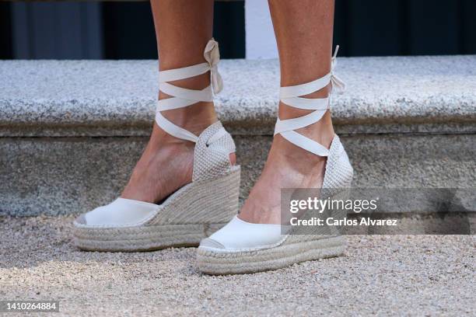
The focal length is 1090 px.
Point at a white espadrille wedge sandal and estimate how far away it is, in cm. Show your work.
Location: (271, 238)
Edges: (248, 272), (337, 48)
Size in the image = √((337 - 248)² + (272 - 48)²) = 241 px
Physical size ≈ 29.3 cm
Distance = focal length × physical size / size in the image = 1090 × 29.3 / 241 = 132.5 cm
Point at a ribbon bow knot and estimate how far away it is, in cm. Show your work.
Location: (213, 64)
Edges: (210, 40), (218, 92)
Size in the image = √((218 - 210)² + (92 - 40)²) = 53 px
Physical size ≈ 7.1 cm
Distance = focal length × physical size / size in the image = 1090 × 7.1 / 53 = 146.0 cm
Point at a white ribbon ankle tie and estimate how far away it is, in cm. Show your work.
Location: (307, 105)
Edges: (293, 143), (337, 45)
Size in the image = √((337 - 293)² + (143 - 45)²) = 107 px
Physical size ≈ 13.2 cm
Distance = focal length × physical size / size in the image = 1090 × 13.2 / 107 = 134.5 cm
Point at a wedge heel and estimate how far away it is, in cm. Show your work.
Location: (170, 219)
Edges: (82, 249), (237, 196)
Size in the image = √((237 - 82)² + (249 - 196)²) = 164 px
Physical size ≈ 21.8 cm
Distance = focal length × physical size / size in the image = 1090 × 21.8 / 164 = 144.9 cm
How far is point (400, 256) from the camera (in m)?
1.379
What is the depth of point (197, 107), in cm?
144.4
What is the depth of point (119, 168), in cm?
161.6
